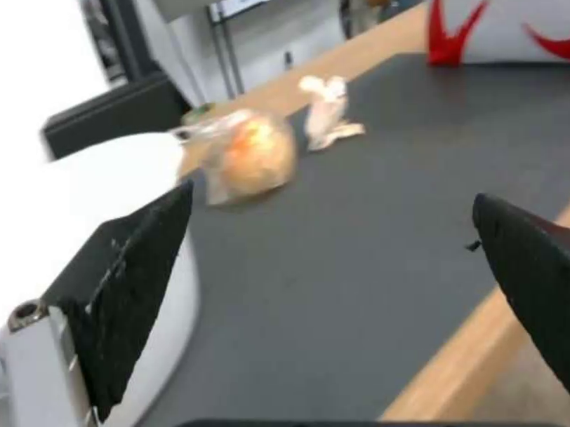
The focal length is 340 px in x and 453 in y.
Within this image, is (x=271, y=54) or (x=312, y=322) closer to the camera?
(x=312, y=322)

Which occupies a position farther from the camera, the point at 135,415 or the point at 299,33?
the point at 299,33

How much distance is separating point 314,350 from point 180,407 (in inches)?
3.29

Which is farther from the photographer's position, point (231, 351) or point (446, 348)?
point (231, 351)

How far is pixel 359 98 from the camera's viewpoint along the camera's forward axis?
0.498 meters

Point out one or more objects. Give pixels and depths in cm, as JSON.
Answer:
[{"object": "bun", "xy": [253, 153], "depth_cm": 35.0}]

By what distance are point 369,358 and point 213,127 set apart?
0.248m

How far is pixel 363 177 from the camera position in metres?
0.332

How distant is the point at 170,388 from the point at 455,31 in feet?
1.563

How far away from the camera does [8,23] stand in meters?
0.577

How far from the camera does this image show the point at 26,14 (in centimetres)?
58.4

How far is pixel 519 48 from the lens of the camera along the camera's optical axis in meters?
0.392

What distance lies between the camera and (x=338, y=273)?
0.249 meters

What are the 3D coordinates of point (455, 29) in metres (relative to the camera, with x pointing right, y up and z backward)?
(0.239, 0.193, -0.454)

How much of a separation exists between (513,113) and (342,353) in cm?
27.6

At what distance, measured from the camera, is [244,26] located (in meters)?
3.003

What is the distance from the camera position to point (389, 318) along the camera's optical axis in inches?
8.15

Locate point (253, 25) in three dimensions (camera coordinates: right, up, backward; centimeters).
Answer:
(-28.2, 127.1, -303.6)
